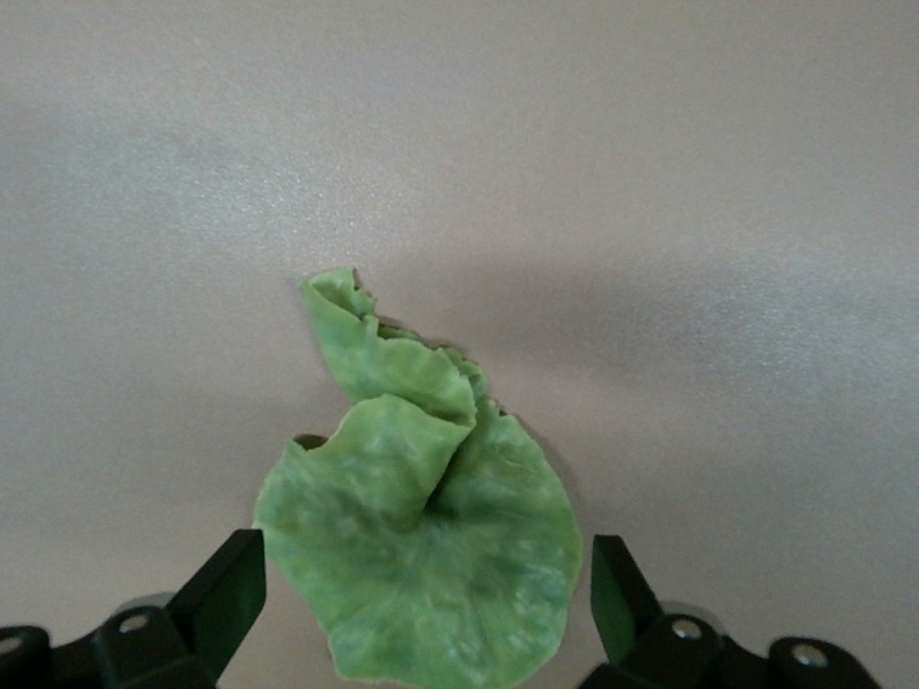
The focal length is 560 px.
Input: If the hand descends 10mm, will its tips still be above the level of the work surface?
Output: Yes.
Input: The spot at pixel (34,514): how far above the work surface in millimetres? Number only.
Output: 0
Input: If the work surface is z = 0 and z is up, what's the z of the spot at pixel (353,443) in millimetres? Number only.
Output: 20
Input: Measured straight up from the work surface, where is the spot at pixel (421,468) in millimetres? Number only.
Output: 19
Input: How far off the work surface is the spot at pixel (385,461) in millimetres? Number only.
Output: 21
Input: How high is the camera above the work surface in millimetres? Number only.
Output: 180
